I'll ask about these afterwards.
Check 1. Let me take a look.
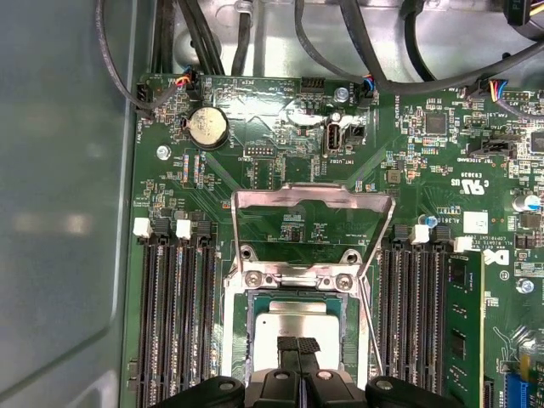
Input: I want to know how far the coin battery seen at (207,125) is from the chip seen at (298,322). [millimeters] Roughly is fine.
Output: 111 mm
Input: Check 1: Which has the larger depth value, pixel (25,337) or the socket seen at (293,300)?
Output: the socket seen at (293,300)
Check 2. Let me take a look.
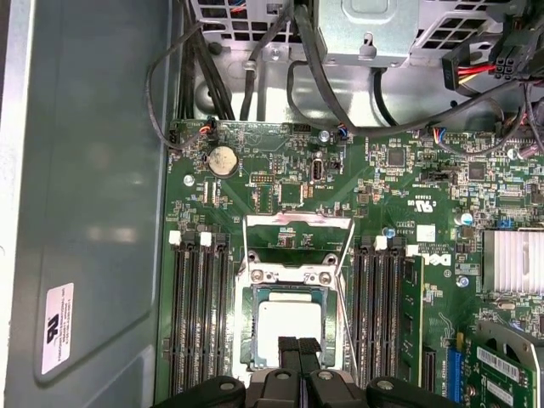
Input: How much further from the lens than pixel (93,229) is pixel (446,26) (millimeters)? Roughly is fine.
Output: 72 mm
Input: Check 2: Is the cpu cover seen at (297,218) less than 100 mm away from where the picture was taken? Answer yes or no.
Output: no
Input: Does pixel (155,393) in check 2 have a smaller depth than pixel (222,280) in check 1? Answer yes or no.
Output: no
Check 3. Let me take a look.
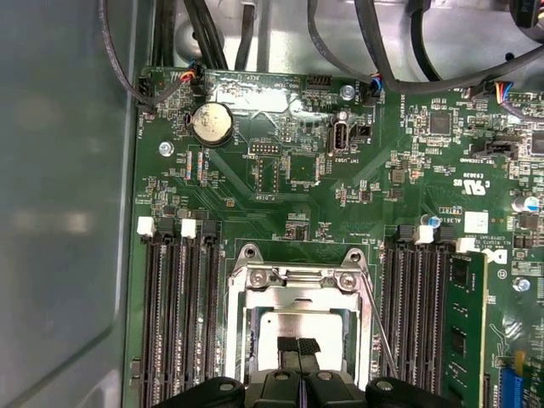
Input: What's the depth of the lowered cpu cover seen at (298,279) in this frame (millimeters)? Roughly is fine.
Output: 172 mm
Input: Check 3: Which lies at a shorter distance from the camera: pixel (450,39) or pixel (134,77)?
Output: pixel (134,77)
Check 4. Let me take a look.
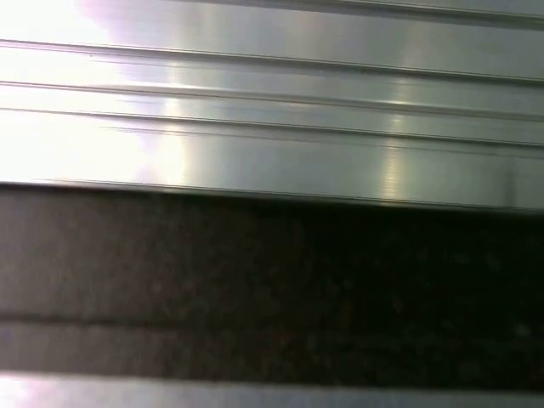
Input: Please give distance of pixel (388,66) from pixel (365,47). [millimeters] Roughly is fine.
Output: 17 mm
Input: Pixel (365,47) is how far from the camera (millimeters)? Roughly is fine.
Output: 189 mm
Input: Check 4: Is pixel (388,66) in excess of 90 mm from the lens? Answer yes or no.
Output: yes
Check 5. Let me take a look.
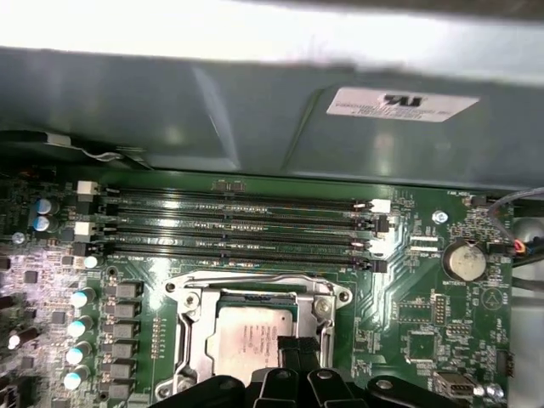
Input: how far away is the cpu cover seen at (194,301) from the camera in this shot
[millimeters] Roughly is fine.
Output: 176 mm
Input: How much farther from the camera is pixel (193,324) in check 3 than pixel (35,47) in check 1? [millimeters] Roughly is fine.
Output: 65 mm
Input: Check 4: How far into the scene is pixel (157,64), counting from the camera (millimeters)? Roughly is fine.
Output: 187 mm
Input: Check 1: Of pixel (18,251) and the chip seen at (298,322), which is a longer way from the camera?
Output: the chip seen at (298,322)
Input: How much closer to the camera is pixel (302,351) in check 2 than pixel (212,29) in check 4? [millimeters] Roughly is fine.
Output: 54 mm
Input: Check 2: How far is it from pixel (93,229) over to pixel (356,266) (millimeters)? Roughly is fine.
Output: 165 mm
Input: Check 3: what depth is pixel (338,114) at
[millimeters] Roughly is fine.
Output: 169 mm
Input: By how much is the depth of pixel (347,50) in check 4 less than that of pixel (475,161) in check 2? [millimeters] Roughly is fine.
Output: 50 mm
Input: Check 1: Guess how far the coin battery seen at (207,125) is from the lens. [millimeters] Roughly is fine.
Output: 176 mm
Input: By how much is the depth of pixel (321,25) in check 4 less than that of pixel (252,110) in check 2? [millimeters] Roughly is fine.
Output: 68 mm
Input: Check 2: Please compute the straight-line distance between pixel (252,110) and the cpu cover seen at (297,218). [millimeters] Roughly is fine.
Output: 90 mm
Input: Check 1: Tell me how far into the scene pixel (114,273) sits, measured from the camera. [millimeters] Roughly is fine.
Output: 170 mm
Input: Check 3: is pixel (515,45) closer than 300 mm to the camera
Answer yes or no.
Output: yes
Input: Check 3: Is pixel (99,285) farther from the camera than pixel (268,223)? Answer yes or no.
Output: no
